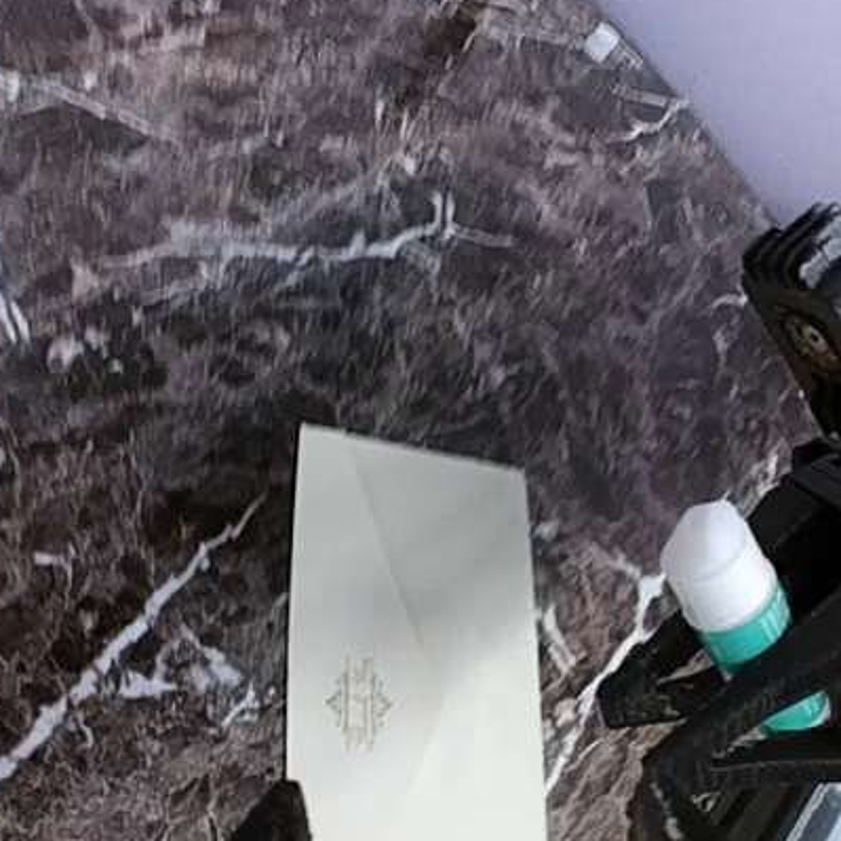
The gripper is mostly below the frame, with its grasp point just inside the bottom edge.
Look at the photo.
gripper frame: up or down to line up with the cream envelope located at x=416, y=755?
down
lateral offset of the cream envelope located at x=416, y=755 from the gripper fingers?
18 millimeters left
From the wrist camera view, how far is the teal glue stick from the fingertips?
about 79 millimeters
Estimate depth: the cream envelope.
about 256 millimeters
